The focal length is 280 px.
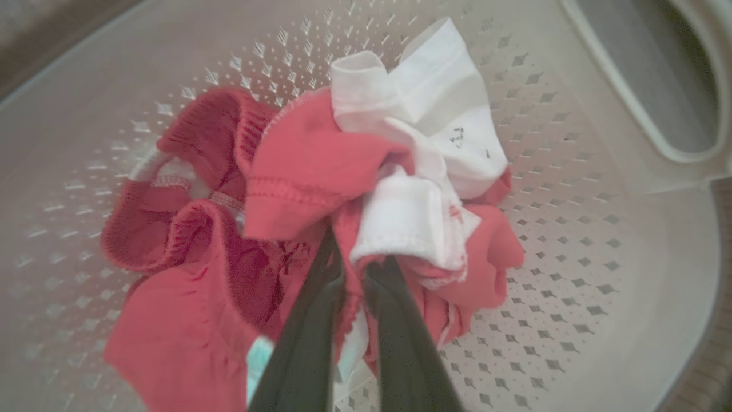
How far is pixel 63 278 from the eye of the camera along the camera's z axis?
0.134 meters

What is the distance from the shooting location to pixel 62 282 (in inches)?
5.26

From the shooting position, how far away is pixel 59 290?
0.434 feet
